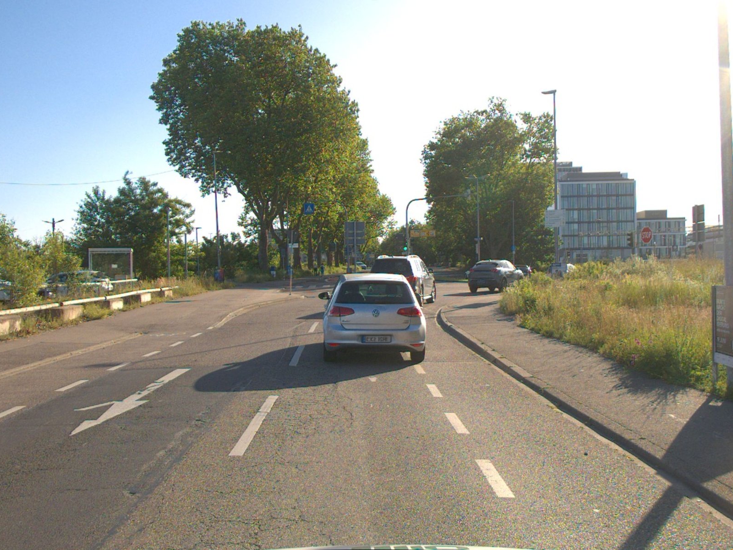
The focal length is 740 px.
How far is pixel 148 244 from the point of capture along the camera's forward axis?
4621 centimetres

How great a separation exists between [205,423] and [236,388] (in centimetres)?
208

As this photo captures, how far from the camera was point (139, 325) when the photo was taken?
839 inches

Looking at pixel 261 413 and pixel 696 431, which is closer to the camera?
pixel 696 431

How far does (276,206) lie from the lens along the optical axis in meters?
74.4

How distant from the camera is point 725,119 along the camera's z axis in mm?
8620

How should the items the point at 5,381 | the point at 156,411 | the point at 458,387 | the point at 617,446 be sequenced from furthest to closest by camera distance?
the point at 5,381 → the point at 458,387 → the point at 156,411 → the point at 617,446

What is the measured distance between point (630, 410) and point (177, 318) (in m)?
17.2

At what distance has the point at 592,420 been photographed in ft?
25.7

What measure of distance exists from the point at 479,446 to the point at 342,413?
191 cm

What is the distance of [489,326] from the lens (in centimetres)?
1796

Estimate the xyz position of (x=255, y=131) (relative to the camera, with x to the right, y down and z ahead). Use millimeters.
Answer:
(-9496, -11710, 63478)

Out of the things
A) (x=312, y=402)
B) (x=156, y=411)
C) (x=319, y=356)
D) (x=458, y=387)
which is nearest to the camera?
(x=156, y=411)

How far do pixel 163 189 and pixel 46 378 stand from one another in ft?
117

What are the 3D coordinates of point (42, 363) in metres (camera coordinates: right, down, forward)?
(-5.91, 1.53, 13.55)

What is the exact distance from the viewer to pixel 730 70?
340 inches

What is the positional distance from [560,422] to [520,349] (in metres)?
5.93

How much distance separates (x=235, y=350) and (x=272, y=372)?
11.8 ft

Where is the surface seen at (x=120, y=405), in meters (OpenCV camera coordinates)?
(-2.89, 1.46, 8.71)

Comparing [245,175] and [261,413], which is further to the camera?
[245,175]

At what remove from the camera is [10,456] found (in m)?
6.43

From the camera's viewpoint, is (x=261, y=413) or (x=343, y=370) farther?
(x=343, y=370)

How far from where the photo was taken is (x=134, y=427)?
290 inches
